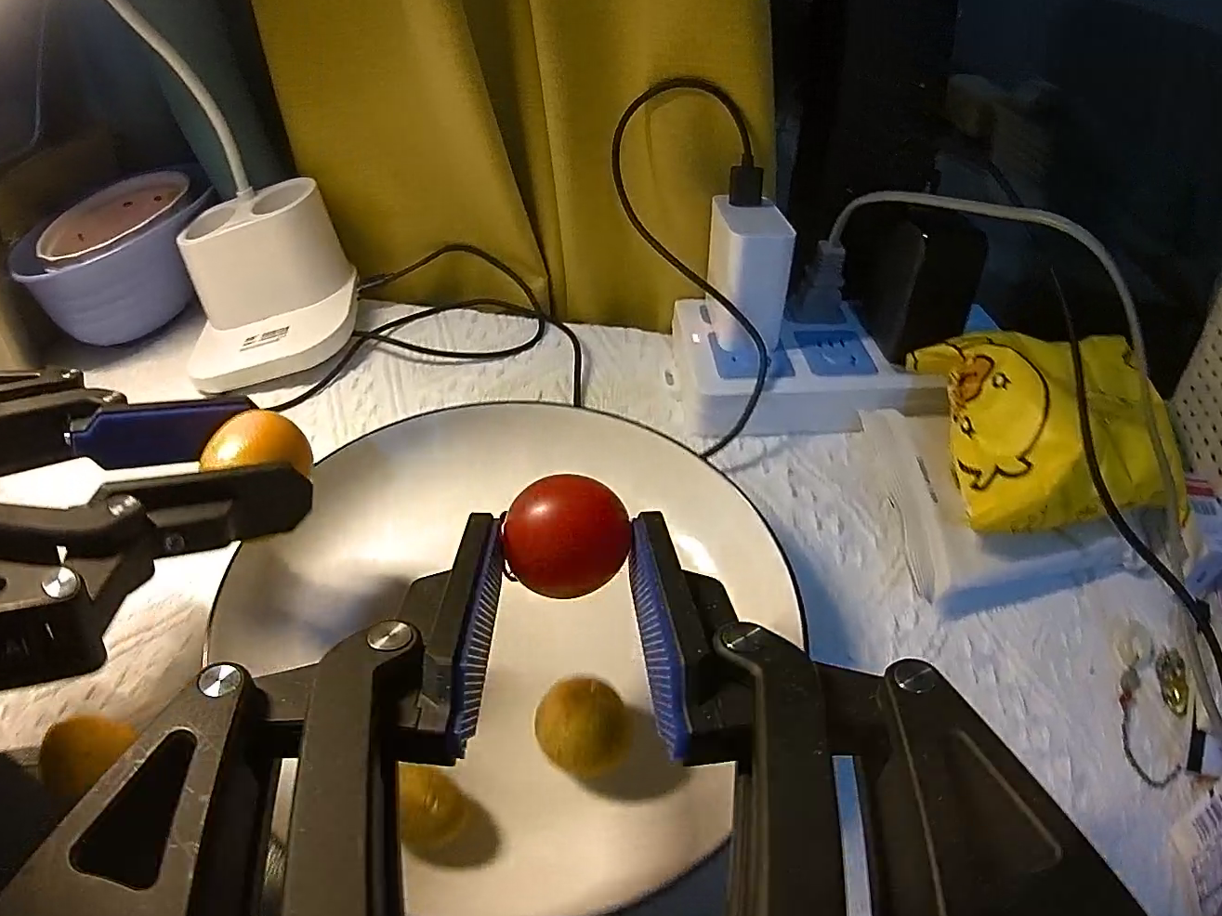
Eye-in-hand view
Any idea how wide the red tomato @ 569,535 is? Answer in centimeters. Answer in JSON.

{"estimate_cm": 2.7}

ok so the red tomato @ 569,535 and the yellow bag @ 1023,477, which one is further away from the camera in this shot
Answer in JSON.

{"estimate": "yellow bag"}

